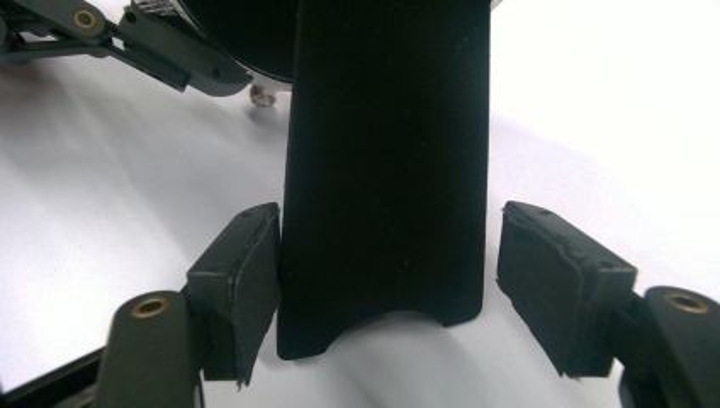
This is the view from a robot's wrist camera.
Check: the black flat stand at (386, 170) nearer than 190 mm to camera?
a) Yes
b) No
a)
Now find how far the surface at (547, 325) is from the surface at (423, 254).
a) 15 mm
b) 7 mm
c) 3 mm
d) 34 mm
d)
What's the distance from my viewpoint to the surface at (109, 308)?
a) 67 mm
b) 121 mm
b)
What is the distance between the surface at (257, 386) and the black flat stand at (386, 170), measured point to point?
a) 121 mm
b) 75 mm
b)
